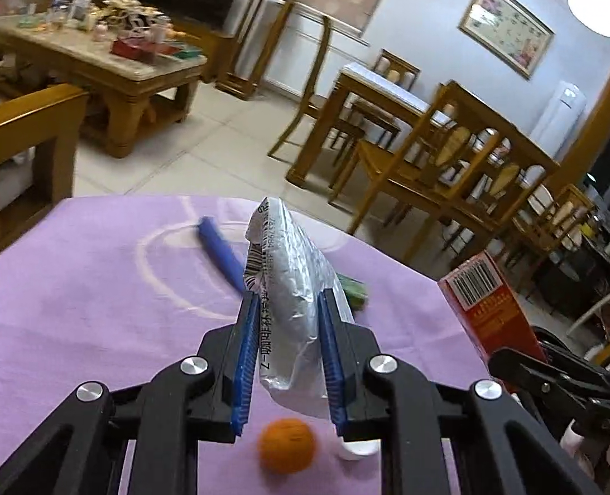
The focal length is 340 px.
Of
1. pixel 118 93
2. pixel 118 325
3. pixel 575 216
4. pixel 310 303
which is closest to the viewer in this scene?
pixel 310 303

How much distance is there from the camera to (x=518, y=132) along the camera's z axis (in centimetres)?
129.5

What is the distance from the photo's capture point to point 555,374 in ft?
0.47

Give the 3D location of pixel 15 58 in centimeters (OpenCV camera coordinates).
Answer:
(-173.5, -109.6, 127.7)

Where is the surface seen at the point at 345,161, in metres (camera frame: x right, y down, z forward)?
(0.262, -0.549, 2.167)

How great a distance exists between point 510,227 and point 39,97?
296.3 centimetres

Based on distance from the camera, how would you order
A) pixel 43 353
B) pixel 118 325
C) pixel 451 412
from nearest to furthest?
pixel 451 412 → pixel 43 353 → pixel 118 325

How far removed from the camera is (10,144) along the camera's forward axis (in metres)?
0.52

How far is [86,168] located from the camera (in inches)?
51.37

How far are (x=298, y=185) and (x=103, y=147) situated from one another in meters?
1.16

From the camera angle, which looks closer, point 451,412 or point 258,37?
point 451,412

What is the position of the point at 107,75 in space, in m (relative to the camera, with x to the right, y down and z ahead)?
(-0.864, -0.743, 1.195)

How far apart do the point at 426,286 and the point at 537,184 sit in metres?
1.58

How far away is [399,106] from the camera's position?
5.636 feet

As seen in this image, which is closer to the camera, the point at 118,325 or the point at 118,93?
the point at 118,325

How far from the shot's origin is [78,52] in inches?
44.93

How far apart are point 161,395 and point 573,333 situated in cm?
361.7

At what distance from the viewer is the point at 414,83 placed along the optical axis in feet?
9.50

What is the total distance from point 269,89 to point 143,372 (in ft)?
11.39

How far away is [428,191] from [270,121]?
1.62 m

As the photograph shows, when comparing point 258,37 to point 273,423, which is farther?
point 258,37

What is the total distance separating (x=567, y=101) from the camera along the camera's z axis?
2437 mm

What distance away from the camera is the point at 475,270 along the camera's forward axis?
17.8 centimetres
